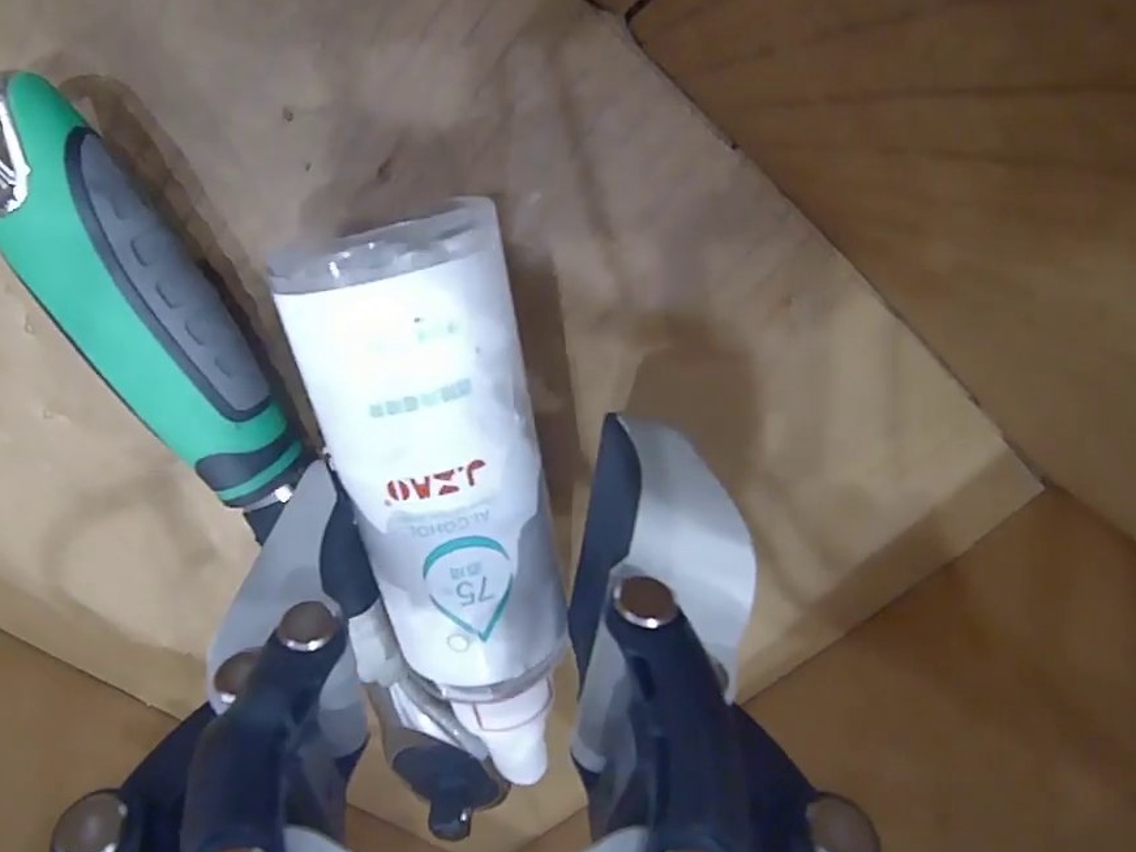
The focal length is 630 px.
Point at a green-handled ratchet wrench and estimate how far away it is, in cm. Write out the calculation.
Pixel: (111, 272)
Opposite edges: (69, 339), (184, 248)
Span in pixels = sqrt((184 - 69)^2 + (339 - 248)^2) = 147 px
Actual span: about 2.7 cm
Distance from the camera = focal length * actual span / span in pixels = 630 * 2.7 / 147 = 11.6 cm
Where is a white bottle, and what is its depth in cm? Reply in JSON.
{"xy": [401, 329], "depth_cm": 9.2}
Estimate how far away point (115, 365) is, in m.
0.119
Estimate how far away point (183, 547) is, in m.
0.171
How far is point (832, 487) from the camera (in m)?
0.168
